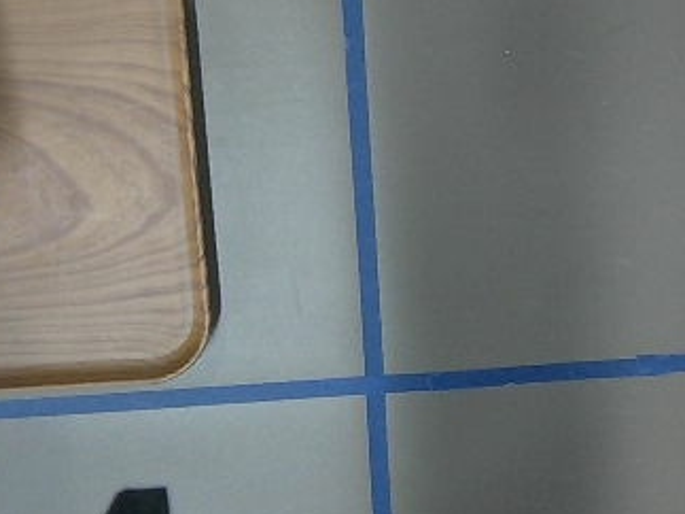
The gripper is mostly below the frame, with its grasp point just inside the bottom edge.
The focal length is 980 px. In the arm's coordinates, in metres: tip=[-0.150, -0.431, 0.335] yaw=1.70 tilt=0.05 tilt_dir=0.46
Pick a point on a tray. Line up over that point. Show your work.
Tray: pixel (39, 56)
Where the gripper would land: (400, 164)
Offset right in the image: about -0.178 m
Offset up in the image: about 0.055 m
Image right, in the arm's axes = (cos(yaw), sin(yaw)) = (cos(1.70), sin(1.70)) = (-0.129, 0.992)
Image up, in the arm's axes = (-sin(yaw), cos(yaw)) = (-0.992, -0.129)
Move = offset right * image right + offset up * image up = -0.178 * (-0.129, 0.992) + 0.055 * (-0.992, -0.129) = (-0.032, -0.184) m
New position = tip + move = (-0.150, -0.431) + (-0.032, -0.184) = (-0.182, -0.615) m
Distance to move = sqrt((-0.032)^2 + (-0.184)^2) = 0.187 m
Lined up before the move (within 0.02 m)? 0.187 >= 0.02, so no
